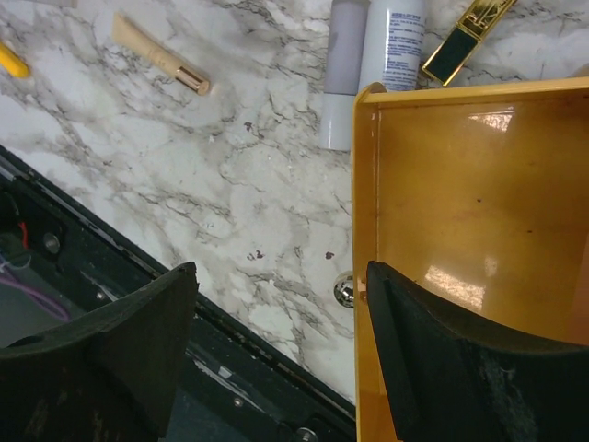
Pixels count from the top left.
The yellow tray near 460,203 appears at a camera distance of 8.5 in.
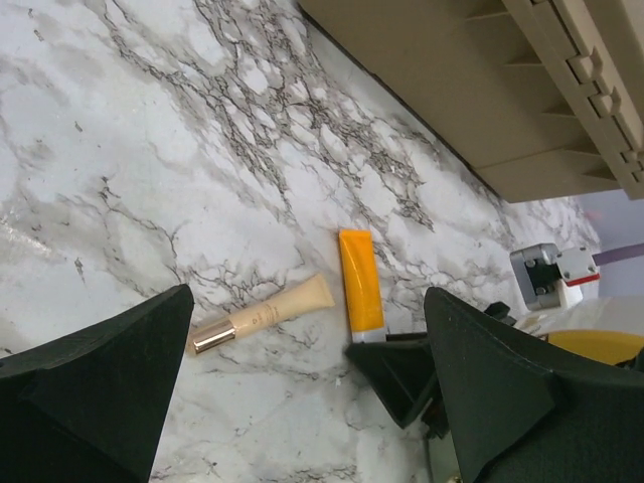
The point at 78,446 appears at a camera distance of 3.2 in.
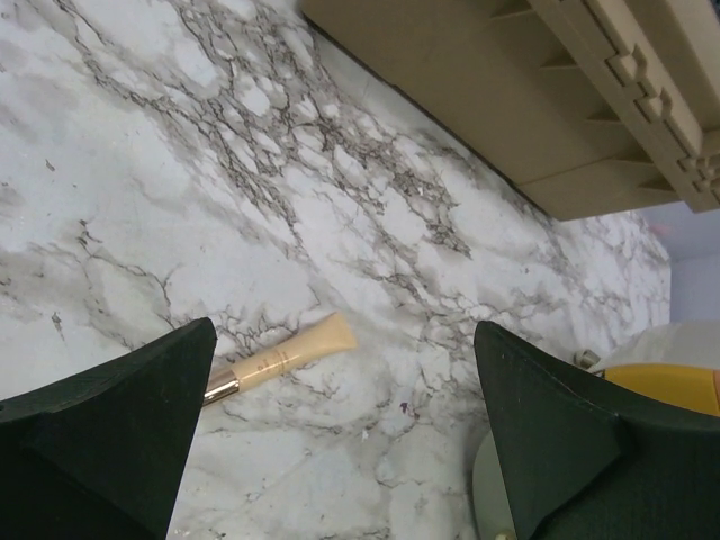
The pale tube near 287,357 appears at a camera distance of 11.3 in.
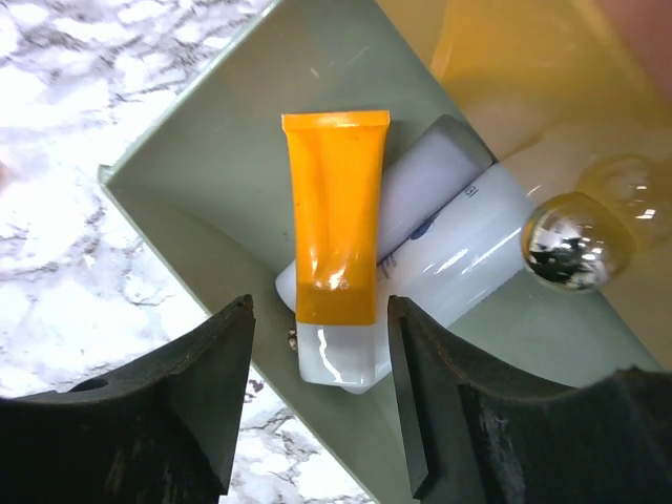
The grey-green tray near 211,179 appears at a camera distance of 7.5 in.
